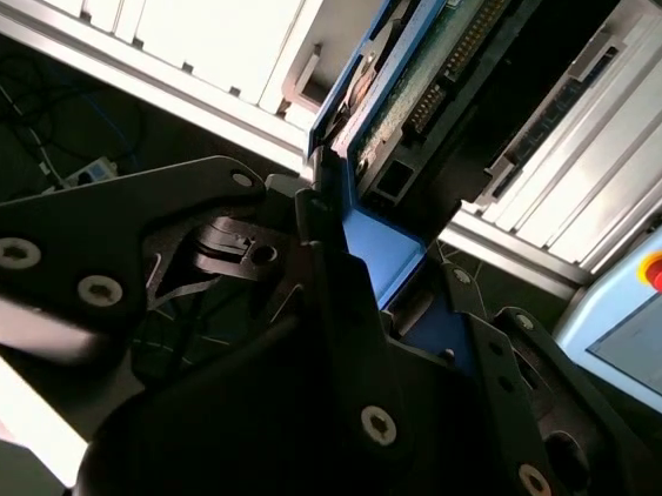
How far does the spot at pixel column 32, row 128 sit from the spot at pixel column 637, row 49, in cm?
About 137.7cm apart.
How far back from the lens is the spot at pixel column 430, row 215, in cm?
About 13.0cm.
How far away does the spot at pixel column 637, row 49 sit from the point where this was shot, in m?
I'd say 0.352m.
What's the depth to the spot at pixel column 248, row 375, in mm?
The spot at pixel column 248, row 375 sits about 72mm away.
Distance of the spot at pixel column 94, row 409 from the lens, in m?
Its depth is about 0.064m.
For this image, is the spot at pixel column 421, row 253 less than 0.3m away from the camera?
yes
